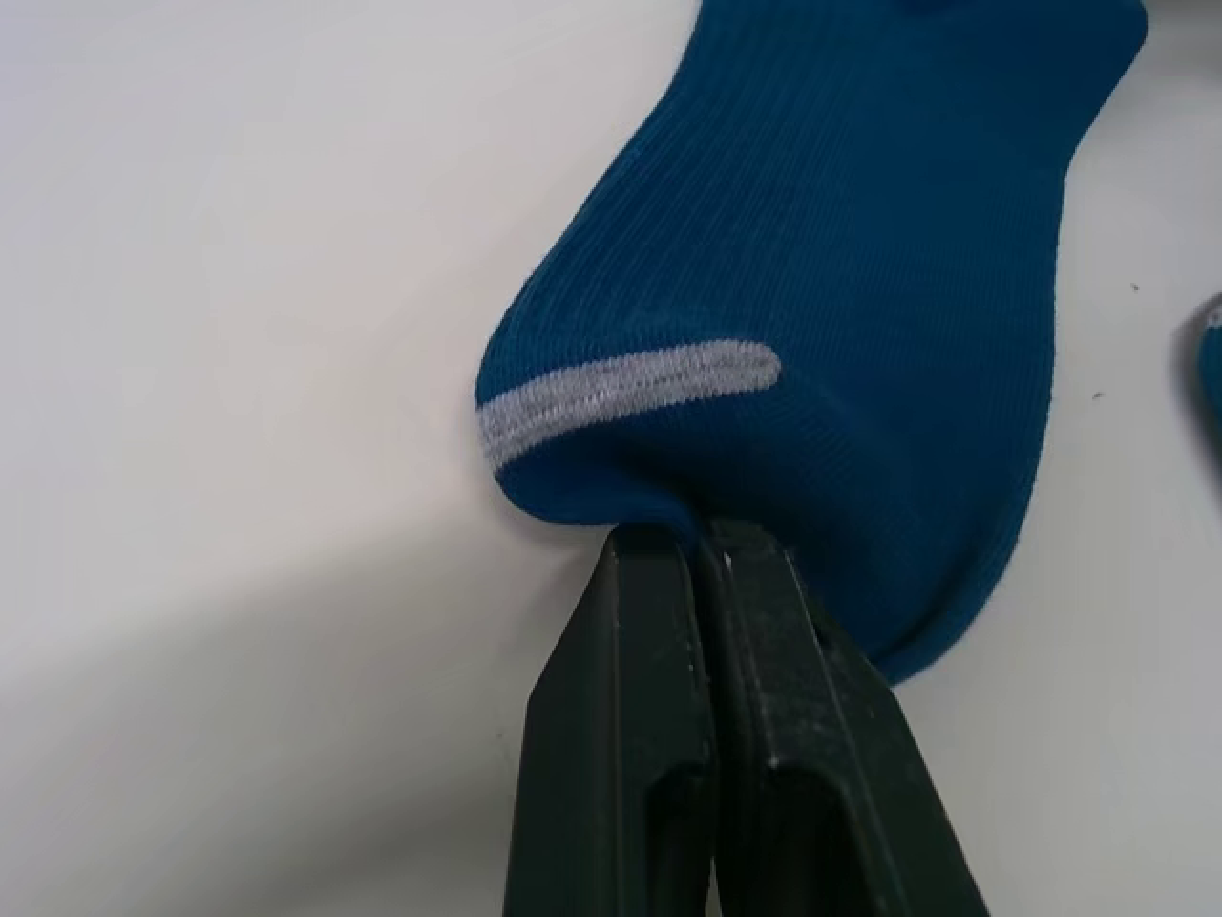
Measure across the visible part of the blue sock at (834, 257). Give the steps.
Physical size ~ 7.9 cm
Edge pixels: (618, 158), (1053, 357)
Size in the image = sqrt((1053 - 618)**2 + (357 - 158)**2) = 478 px
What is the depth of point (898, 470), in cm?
10.1
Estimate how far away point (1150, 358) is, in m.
0.130
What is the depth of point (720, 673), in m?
0.066
